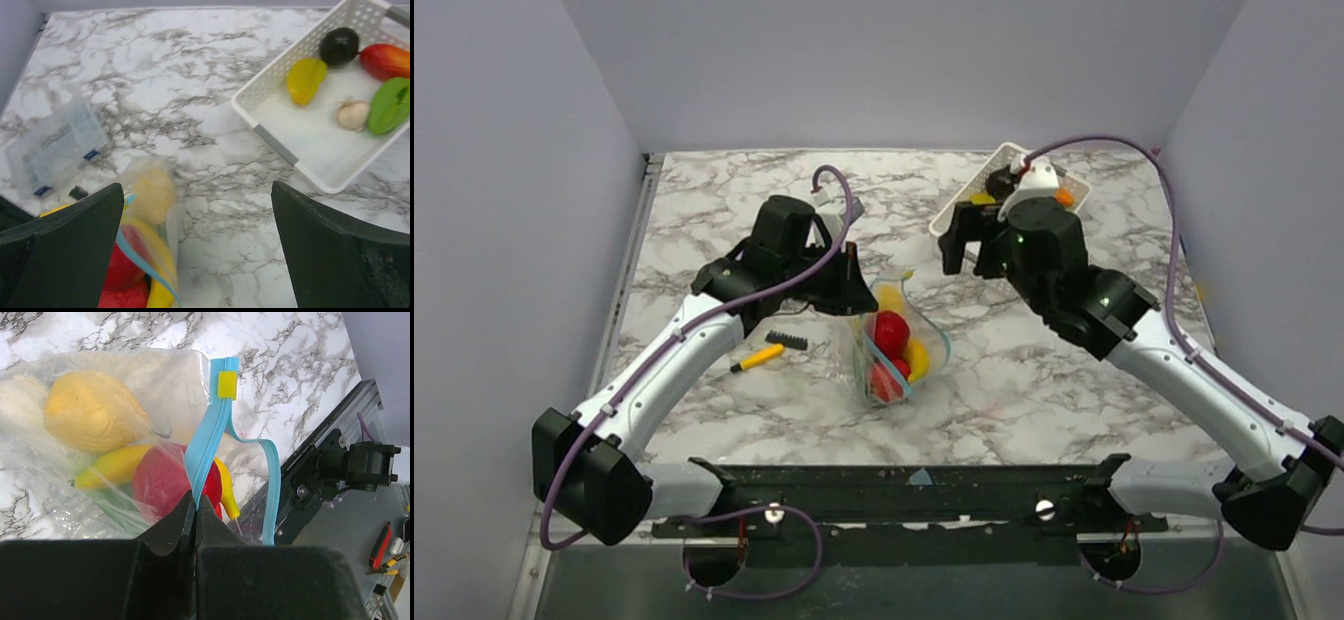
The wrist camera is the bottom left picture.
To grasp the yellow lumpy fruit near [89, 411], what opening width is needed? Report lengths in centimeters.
9.4 cm.
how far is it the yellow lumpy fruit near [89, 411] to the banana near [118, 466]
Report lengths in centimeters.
5.1 cm.
